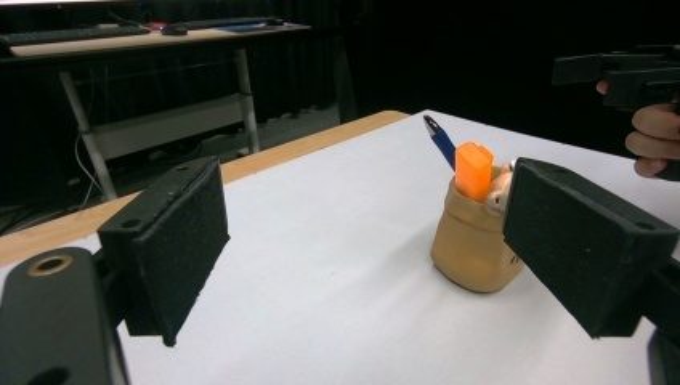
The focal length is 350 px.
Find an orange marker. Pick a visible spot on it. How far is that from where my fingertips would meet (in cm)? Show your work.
Where the fingertips would meet: at (370, 199), depth ≈ 11.2 cm
Orange marker: at (473, 156), depth ≈ 23.5 cm
Forward = object depth - fingertip depth = 23.5 - 11.2 = 12.3 cm
Right of the fingertips ≈ 8.1 cm
Down from the fingertips ≈ -2.7 cm
Straight-line distance = √(forward² + right² + down²) = √(12.3² + 8.1² + (-2.7)²) = 15.0 cm
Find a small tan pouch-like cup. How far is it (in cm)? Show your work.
Pixel: (475, 260)
Edges: (440, 221), (513, 275)
Size in the image = √((513 - 440)² + (275 - 221)²) = 91 px
Physical size ≈ 7.0 cm
Distance = focal length × physical size / size in the image = 350 × 7.0 / 91 = 26.9 cm
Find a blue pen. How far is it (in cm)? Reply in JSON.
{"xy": [438, 133], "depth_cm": 27.4}
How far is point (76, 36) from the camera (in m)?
1.164
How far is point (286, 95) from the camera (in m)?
2.528
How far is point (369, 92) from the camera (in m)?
1.533
